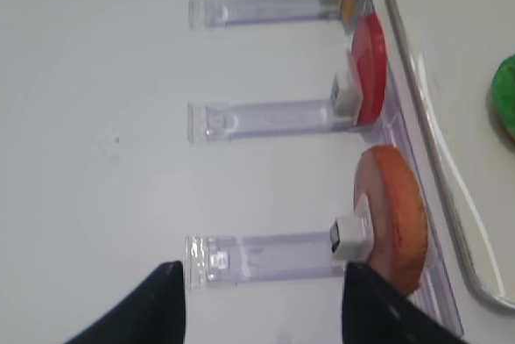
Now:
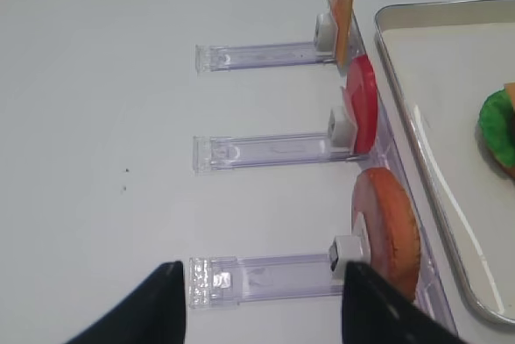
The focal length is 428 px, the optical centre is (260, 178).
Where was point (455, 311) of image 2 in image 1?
[457, 292]
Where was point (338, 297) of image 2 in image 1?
[339, 280]
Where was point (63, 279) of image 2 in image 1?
[54, 256]
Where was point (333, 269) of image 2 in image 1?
[333, 251]
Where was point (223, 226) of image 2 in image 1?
[220, 202]
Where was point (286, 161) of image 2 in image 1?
[286, 130]
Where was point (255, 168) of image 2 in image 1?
[253, 139]
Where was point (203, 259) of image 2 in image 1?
[199, 238]
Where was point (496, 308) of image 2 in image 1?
[497, 291]
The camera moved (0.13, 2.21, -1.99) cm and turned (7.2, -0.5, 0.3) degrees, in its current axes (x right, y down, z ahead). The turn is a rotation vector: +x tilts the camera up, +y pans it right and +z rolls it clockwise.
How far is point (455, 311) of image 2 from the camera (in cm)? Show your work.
Match in image 1: (457, 292)
Lens distortion: small
Corrected for the turn = (457, 292) rotated by (-7.2, 0.5, -0.3) degrees = (471, 351)
Disparity in y = 351 - 311 = 40 px
Pixels from centre = 351 - 178 = 173 px
Depth = (focal length × move down - pixels from centre × move ahead) / disparity = (428 × 2.21 - 173 × (-1.99)) / 40 = (945.88 - (-344.27)) / 40 = 1290.15 / 40 = 32.3 cm
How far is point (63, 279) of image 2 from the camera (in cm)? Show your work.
Match in image 1: (54, 256)
Lens distortion: small
Corrected for the turn = (54, 256) rotated by (-7.2, 0.5, -0.3) degrees = (53, 314)
Disparity in y = 314 - 279 = 35 px
Pixels from centre = 314 - 178 = 136 px
Depth = (focal length × move down - pixels from centre × move ahead) / disparity = (428 × 2.21 - 136 × (-1.99)) / 35 = (945.88 - (-270.64)) / 35 = 1216.52 / 35 = 34.8 cm
